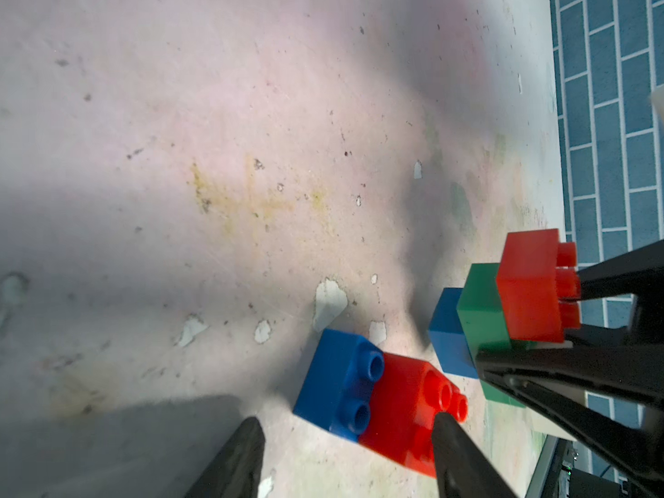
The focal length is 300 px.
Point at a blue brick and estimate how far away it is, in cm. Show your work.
Pixel: (345, 370)
Edge pixels: (308, 370), (370, 394)
Size in pixels = sqrt((370 - 308)^2 + (394 - 370)^2) = 66 px
True size: about 2.3 cm
Depth = focal length * true size / size in pixels = 300 * 2.3 / 66 = 10.5 cm
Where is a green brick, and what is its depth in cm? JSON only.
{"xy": [481, 313], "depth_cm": 13.4}
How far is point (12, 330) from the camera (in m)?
0.06
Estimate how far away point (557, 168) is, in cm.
52.7
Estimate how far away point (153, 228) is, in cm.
7.7
